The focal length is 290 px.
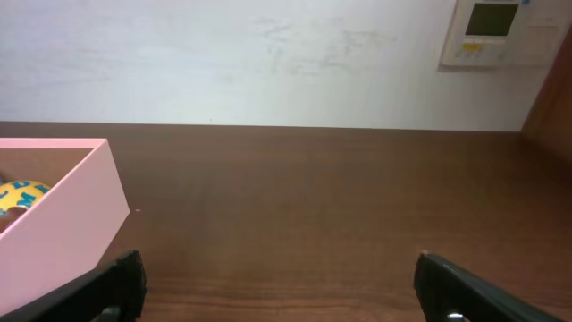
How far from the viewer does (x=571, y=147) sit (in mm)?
535

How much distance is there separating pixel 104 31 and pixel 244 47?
0.259 metres

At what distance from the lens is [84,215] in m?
0.273

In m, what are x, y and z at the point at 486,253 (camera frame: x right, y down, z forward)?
(0.231, 0.107, 0.327)

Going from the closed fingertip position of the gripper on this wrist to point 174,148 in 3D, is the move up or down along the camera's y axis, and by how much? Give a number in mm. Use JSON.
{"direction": "up", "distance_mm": 56}

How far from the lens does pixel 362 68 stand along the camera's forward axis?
570mm

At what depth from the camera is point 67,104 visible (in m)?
0.597

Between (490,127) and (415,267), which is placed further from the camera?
(490,127)

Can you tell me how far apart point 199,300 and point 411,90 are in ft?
1.788

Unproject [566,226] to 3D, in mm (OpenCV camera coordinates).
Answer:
(367, 87, 374)

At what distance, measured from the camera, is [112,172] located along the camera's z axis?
32.5 cm

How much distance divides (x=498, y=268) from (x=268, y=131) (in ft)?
1.389

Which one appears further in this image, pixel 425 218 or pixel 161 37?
pixel 161 37

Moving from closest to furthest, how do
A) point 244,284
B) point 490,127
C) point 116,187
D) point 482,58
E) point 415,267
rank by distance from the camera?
point 244,284 < point 415,267 < point 116,187 < point 482,58 < point 490,127

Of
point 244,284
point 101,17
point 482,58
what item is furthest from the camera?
point 482,58

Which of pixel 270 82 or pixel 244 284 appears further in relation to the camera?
pixel 270 82

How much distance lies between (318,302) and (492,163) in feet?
1.442

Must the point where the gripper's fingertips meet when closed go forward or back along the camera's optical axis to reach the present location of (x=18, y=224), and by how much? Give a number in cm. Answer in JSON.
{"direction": "forward", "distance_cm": 10.4}

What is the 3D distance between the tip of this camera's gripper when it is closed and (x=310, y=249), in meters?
0.240

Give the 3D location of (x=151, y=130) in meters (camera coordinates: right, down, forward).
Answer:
(-0.265, -0.060, 0.581)

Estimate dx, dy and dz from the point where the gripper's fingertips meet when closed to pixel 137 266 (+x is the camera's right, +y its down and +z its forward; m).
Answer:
(-0.046, -0.002, -0.004)

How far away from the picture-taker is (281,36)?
21.22 inches

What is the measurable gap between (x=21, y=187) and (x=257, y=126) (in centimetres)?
40.0

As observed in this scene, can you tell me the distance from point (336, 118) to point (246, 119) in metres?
0.194

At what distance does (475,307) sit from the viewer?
68 mm

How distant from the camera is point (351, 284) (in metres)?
0.286

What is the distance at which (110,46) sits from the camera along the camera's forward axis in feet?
1.780
